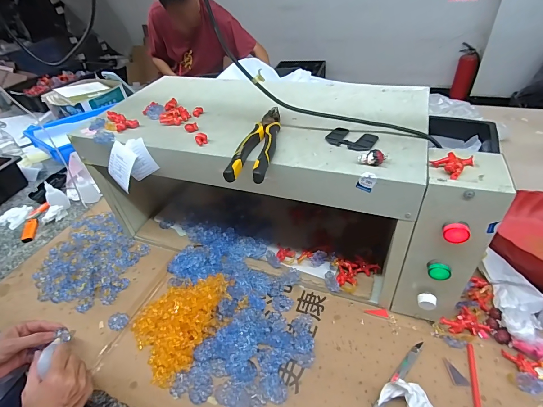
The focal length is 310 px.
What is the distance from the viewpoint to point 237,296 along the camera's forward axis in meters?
0.562

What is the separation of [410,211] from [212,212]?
0.442 meters

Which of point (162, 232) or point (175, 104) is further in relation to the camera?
point (162, 232)

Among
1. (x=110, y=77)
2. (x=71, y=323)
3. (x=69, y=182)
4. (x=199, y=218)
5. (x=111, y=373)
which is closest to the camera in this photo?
(x=111, y=373)

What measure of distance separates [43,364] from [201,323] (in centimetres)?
22.1

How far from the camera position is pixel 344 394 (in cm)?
44.4

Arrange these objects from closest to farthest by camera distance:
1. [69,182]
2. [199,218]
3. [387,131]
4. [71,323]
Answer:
[387,131]
[71,323]
[199,218]
[69,182]

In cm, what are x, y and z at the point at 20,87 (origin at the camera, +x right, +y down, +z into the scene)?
(-128.5, -59.2, 156.1)

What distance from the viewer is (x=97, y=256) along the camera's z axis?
2.211ft

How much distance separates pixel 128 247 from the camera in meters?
0.693

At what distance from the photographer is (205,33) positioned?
1.629 meters

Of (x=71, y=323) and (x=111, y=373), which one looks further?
(x=71, y=323)

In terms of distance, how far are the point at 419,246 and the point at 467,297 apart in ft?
0.665

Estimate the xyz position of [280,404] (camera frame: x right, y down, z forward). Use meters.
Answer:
(0.013, 0.288, 0.438)

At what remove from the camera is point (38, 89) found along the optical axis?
1565 mm

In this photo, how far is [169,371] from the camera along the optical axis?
481 millimetres

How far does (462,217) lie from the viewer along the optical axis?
36.1 centimetres

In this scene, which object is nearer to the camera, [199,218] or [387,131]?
[387,131]

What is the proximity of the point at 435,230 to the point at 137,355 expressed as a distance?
19.69 inches

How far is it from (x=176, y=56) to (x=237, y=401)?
1.821 metres

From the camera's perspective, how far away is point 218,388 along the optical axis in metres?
0.463

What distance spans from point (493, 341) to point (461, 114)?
0.693 metres

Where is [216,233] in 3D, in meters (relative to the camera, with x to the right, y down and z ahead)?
(-0.118, 0.064, 0.655)
